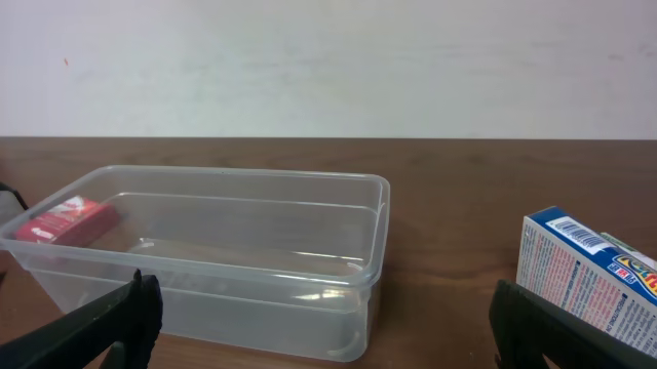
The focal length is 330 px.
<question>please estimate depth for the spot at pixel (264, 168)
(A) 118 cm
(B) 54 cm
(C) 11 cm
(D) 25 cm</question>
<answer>(B)</answer>
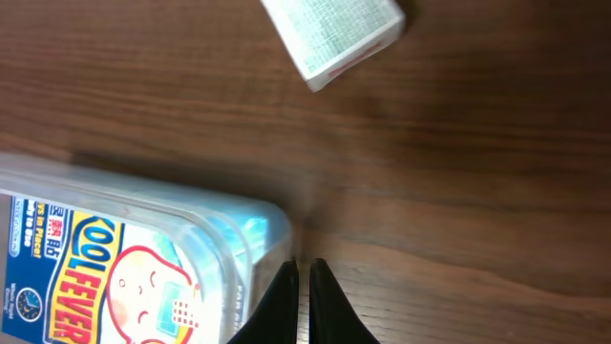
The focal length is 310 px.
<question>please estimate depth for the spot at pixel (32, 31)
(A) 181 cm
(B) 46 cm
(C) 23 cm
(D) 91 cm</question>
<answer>(C)</answer>
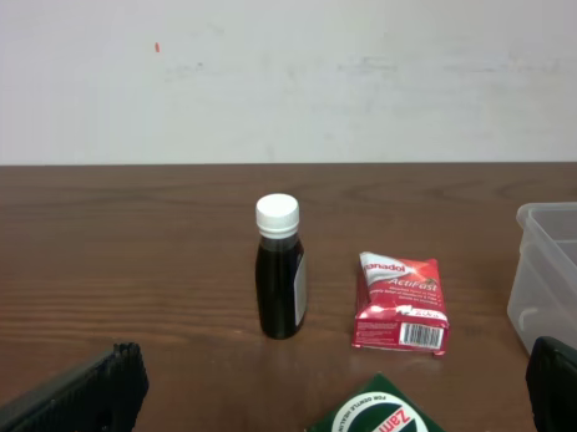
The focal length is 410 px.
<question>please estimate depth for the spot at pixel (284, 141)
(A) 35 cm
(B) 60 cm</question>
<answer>(B)</answer>
